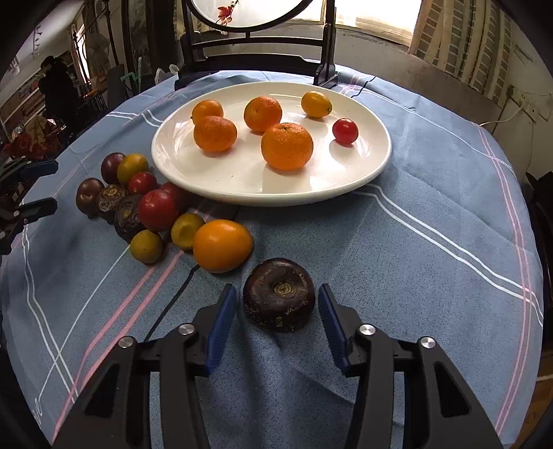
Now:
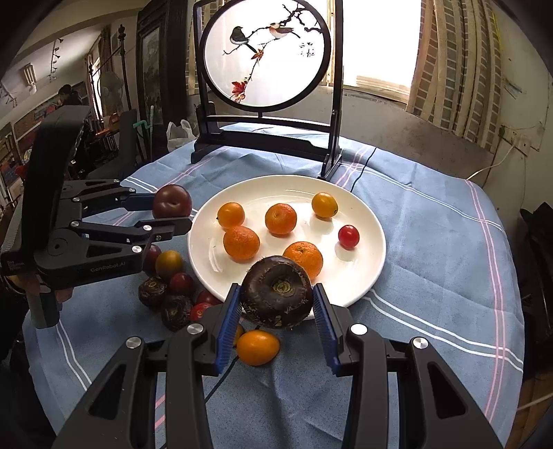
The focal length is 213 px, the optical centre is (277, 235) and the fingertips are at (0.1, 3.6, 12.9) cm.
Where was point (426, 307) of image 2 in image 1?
[444, 221]
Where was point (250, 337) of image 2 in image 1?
[211, 228]
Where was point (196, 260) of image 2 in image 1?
[161, 156]
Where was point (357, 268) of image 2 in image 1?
[356, 162]
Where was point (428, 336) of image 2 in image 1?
[451, 256]
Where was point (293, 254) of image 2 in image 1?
[273, 133]
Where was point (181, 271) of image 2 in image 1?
[144, 170]
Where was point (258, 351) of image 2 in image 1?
[223, 249]
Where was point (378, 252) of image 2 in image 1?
[382, 147]
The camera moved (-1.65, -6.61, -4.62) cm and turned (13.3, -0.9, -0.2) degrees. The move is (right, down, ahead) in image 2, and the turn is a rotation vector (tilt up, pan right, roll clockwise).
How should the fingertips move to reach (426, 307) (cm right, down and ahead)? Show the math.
Match in image 1: (444, 221)
Lens distortion: too large to triangulate
Depth ≈ 20.9 cm
Right of the camera ≈ 18.7 cm
Down from the camera ≈ 9.1 cm
Offset = (right, down, depth) − fingertips = (18.7, 9.1, 20.9) − (0.1, 3.6, 12.9) = (18.6, 5.5, 8.0) cm
Between the fingers? no
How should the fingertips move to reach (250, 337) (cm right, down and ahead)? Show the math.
Match in image 1: (211, 228)
Lens distortion: too large to triangulate
Depth ≈ 17.2 cm
Right of the camera ≈ -2.4 cm
Down from the camera ≈ 9.1 cm
Offset = (right, down, depth) − fingertips = (-2.4, 9.1, 17.2) − (0.1, 3.6, 12.9) = (-2.5, 5.5, 4.3) cm
Between the fingers? no
